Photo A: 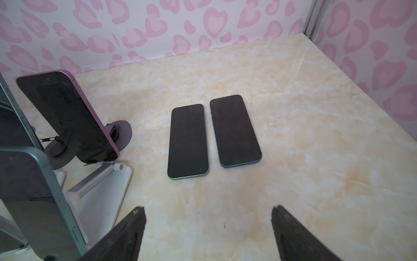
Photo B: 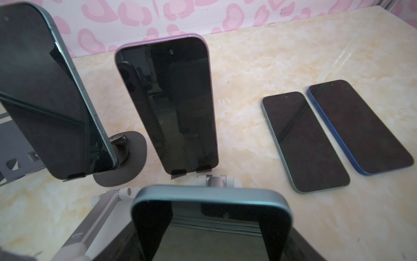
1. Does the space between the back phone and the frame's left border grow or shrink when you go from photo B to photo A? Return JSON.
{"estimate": "shrink"}
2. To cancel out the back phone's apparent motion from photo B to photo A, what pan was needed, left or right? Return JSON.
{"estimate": "left"}
